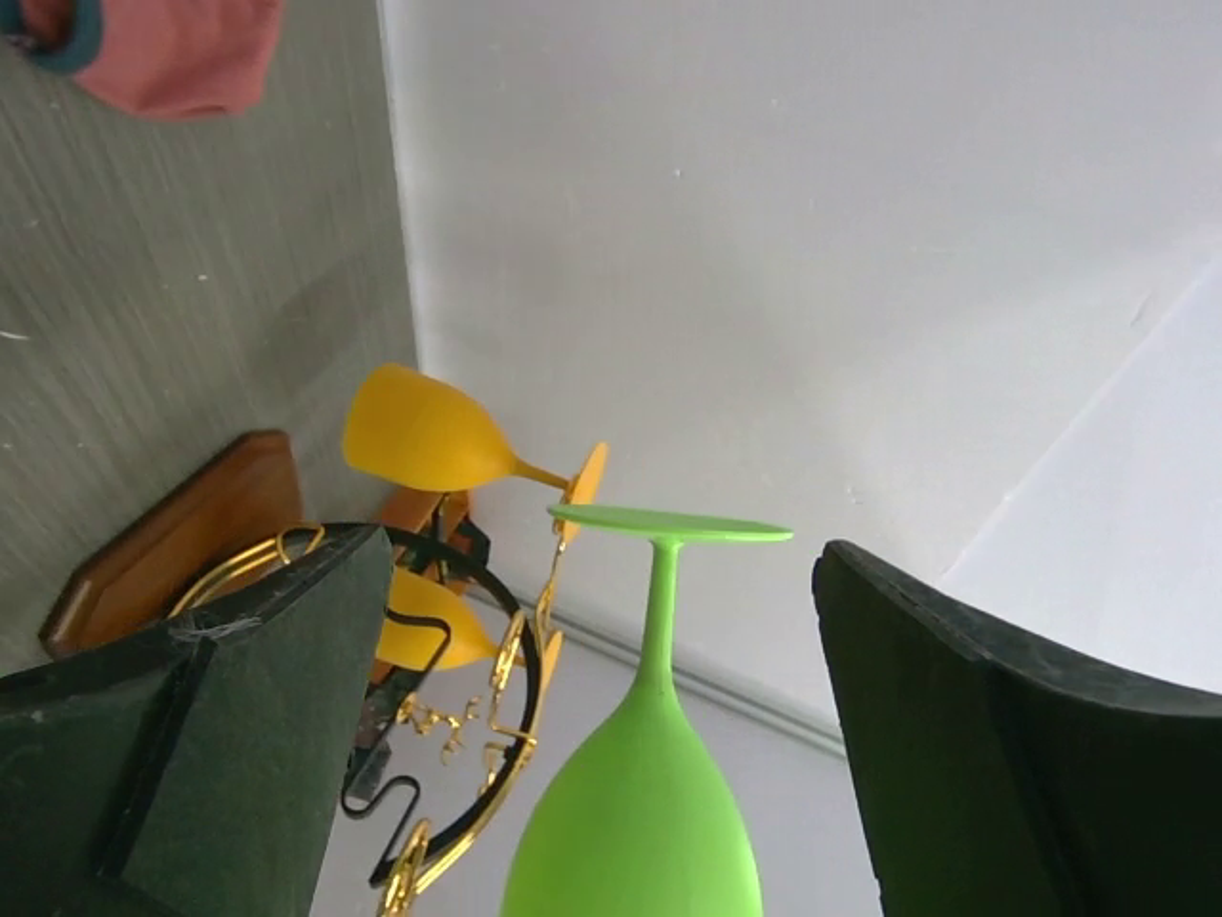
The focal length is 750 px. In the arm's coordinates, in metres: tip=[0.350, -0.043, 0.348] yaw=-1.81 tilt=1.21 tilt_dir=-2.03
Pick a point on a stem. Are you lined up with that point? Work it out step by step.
Stem: pixel (655, 673)
Spot straight below the gripper: left of the image
Offset right in the image ≈ 0.003 m
Offset up in the image ≈ -0.095 m
Image right, in the arm's axes = (cos(yaw), sin(yaw)) = (cos(-1.81), sin(-1.81)) = (-0.237, -0.972)
Image up, in the arm's axes = (-sin(yaw), cos(yaw)) = (0.972, -0.237)
Move = offset right · image right + offset up · image up = 0.003 · (-0.237, -0.972) + (-0.095) · (0.972, -0.237) = (-0.093, 0.020) m
New position = tip + move = (0.350, -0.043) + (-0.093, 0.020) = (0.257, -0.023) m
Distance to move = √((-0.093)² + 0.020²) = 0.095 m
Lined up (within 0.02 m)? 0.095 ≥ 0.02, so no
